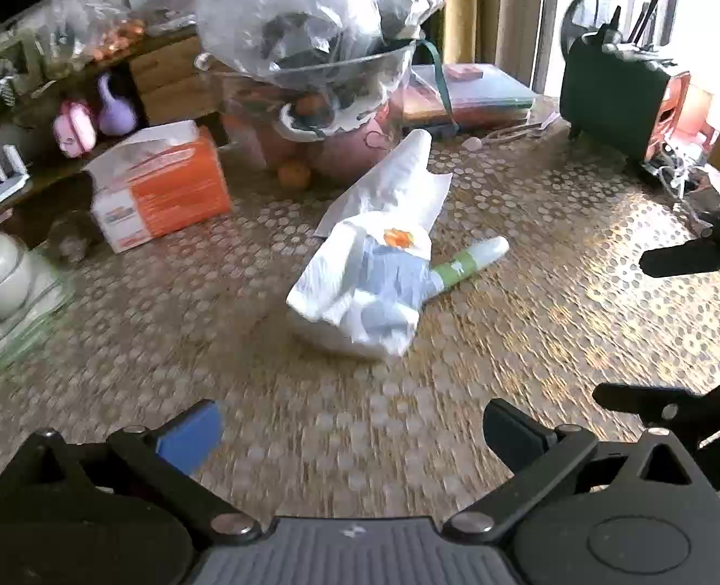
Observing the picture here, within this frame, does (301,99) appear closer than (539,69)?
Yes

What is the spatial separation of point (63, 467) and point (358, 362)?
9.01 inches

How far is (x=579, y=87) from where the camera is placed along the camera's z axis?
0.423 metres

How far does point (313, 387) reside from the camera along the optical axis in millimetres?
272

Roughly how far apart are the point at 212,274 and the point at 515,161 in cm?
35.7

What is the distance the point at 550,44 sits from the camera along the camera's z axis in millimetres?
1311

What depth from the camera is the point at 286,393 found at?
0.269 m

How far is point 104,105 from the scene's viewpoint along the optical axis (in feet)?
3.841

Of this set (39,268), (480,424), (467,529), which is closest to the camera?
(467,529)

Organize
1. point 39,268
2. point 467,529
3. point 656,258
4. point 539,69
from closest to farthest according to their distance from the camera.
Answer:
point 467,529 < point 656,258 < point 39,268 < point 539,69

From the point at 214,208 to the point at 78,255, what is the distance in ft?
0.535

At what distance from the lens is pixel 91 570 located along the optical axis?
37mm

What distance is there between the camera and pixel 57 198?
1.353m

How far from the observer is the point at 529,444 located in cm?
10.6

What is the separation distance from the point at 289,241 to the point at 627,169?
17.27 inches

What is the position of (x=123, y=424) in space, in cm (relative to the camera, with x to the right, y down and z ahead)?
(-17.3, 9.6, 25.4)

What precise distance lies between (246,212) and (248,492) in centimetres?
27.2

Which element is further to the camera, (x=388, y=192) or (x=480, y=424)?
(x=388, y=192)

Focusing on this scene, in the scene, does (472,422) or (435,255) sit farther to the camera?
(435,255)

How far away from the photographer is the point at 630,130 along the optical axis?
0.397m

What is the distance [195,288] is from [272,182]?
0.155 meters

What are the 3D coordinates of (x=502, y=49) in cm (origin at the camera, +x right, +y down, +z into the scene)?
(56.9, -97.2, 136.1)

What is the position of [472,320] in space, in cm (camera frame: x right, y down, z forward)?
(8.5, 2.1, 30.2)
